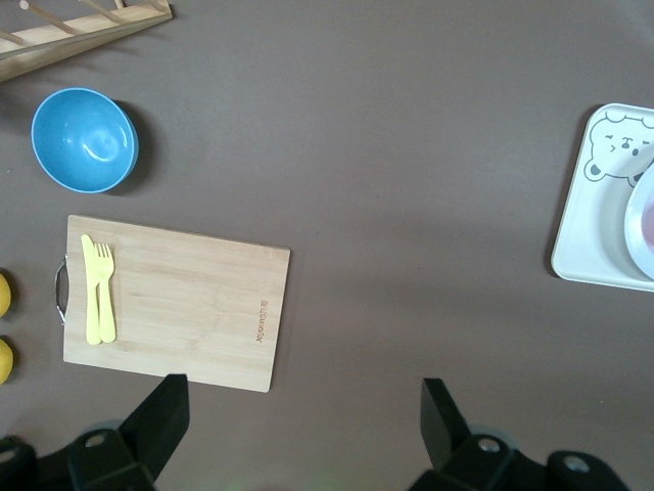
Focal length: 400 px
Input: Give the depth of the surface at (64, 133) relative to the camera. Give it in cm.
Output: 53.7 cm.
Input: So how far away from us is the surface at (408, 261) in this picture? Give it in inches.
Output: 24.2 in.
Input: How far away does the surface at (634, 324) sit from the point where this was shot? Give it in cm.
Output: 64.2 cm.
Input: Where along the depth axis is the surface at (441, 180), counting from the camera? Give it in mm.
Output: 591 mm.
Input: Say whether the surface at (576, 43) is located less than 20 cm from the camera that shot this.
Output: No.
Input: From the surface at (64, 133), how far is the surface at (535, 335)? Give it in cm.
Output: 76.7 cm.
